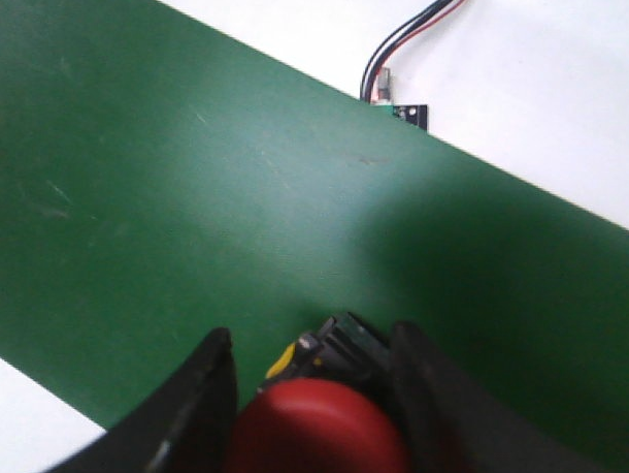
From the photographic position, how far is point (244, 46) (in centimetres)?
17.1

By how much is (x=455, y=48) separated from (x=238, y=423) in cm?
19.0

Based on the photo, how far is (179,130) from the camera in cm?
17.8

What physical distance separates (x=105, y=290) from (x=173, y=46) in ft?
0.30

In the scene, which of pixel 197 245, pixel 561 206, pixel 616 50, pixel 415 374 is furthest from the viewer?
pixel 616 50

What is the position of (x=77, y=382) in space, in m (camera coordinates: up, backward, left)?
(-0.054, -0.188, 0.087)

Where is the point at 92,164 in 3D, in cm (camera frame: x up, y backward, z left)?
(2.6, -18.5, 8.1)

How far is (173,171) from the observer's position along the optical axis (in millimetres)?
179

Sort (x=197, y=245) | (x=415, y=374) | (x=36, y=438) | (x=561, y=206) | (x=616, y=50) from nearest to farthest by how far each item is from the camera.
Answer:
(x=415, y=374) → (x=561, y=206) → (x=197, y=245) → (x=616, y=50) → (x=36, y=438)

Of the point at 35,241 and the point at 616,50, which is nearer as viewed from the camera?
the point at 35,241

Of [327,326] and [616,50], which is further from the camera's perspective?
[616,50]

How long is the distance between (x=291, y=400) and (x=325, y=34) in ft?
0.61

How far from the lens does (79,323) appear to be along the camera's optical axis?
18.8 centimetres

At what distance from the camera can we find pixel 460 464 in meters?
0.07

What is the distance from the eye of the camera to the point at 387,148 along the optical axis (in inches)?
6.43

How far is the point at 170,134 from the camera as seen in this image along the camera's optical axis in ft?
0.58

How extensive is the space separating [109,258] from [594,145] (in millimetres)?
200

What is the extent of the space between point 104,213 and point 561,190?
186 millimetres

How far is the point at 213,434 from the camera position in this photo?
0.296 ft

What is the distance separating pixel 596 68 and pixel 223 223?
0.554ft

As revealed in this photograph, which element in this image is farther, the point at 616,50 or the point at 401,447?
the point at 616,50

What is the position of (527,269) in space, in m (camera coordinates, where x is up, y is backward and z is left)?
(-0.010, -0.156, -0.065)

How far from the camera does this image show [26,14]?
189 millimetres
